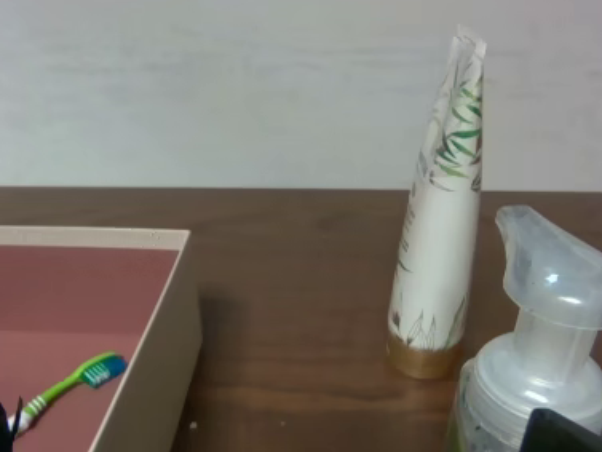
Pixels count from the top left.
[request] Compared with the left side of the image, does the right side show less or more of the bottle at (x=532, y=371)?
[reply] More.
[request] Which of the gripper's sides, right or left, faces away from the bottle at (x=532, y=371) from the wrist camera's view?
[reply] Left.
